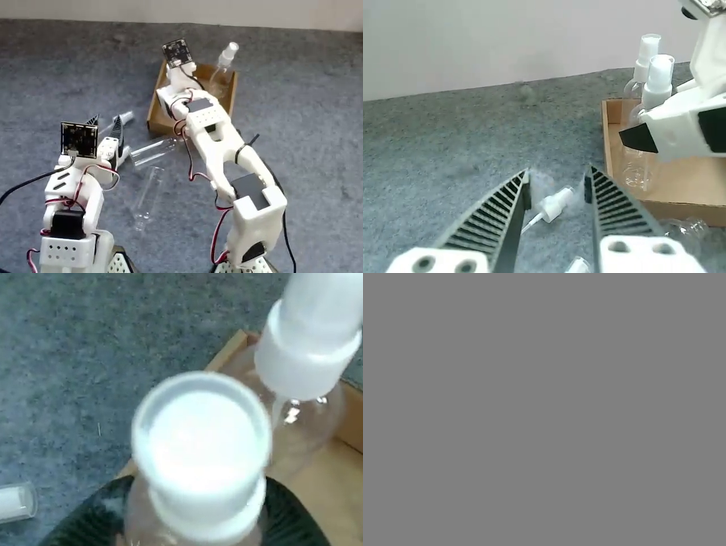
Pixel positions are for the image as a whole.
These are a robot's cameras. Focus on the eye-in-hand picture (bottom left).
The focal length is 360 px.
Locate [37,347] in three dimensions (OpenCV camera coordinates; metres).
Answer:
(-0.088, -0.038, 0.225)

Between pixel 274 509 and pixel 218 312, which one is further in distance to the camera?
pixel 218 312

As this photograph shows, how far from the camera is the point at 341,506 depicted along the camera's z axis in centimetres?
18.2

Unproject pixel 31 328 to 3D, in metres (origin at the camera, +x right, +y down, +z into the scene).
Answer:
(-0.094, -0.050, 0.230)

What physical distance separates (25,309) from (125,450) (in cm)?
11.7

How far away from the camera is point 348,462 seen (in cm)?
19.1

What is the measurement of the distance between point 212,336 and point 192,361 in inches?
0.89

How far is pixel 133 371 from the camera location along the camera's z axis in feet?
0.713

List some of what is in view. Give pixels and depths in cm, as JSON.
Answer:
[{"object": "capped bottle", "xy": [202, 454], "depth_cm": 6.1}]

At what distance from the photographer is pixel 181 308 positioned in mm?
236

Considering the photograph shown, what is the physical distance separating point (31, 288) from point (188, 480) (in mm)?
228

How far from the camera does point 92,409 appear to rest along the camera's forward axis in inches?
8.16

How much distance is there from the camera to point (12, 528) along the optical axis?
0.182 meters

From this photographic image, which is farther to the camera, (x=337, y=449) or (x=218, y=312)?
(x=218, y=312)

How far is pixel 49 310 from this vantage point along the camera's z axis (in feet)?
0.774

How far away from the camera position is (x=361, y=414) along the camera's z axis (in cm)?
17.2

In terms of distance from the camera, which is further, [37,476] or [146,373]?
[146,373]

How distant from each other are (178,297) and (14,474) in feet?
0.477
